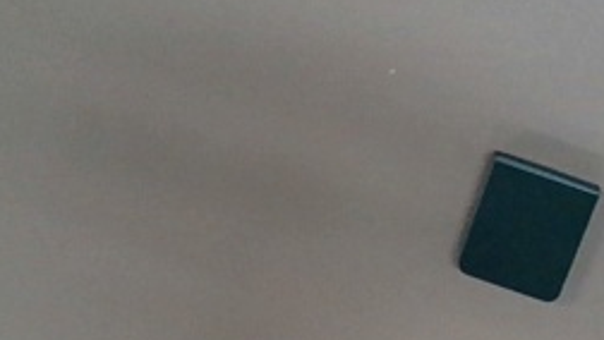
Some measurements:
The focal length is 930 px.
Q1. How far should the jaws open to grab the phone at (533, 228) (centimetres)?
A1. My estimate is 7.3 centimetres.

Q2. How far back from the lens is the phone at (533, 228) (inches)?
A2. It's about 23.8 inches away.

